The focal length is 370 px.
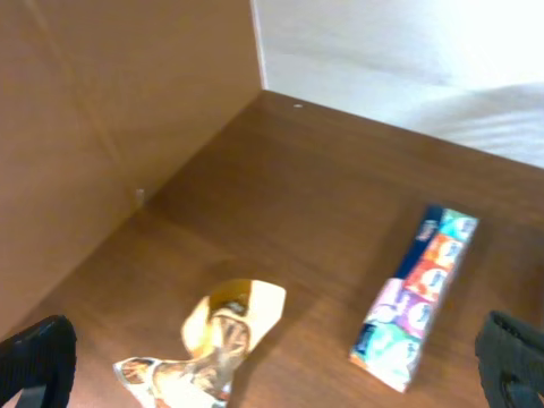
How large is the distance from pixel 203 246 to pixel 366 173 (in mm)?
323

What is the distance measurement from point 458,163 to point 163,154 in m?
0.55

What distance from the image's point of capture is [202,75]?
28.11 inches

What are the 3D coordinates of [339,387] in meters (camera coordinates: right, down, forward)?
(0.084, 0.229, 0.454)

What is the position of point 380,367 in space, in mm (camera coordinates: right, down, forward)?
(127, 193, 423)

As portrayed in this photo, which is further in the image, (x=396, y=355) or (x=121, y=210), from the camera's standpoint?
(x=121, y=210)

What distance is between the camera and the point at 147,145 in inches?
26.07

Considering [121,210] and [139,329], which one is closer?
[139,329]

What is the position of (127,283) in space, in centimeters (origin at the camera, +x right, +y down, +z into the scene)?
(-22.7, 12.6, 59.2)

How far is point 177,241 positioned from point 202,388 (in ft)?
0.85

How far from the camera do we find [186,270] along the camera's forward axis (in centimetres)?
59.5

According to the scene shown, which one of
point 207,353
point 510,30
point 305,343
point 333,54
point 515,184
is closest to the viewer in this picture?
point 207,353

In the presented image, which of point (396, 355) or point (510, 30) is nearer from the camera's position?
point (396, 355)

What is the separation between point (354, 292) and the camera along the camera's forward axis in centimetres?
53.3

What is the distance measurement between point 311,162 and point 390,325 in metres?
0.37

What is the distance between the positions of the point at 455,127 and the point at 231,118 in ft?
1.53

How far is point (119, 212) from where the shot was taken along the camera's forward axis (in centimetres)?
66.1

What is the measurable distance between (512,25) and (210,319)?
0.60m

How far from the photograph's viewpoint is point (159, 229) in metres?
0.66

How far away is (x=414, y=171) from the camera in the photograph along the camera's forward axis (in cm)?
67.2

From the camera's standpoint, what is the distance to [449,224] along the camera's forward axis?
518 mm

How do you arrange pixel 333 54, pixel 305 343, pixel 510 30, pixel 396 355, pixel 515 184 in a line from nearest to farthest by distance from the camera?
pixel 396 355, pixel 305 343, pixel 510 30, pixel 515 184, pixel 333 54

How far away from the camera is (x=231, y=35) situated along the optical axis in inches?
29.15
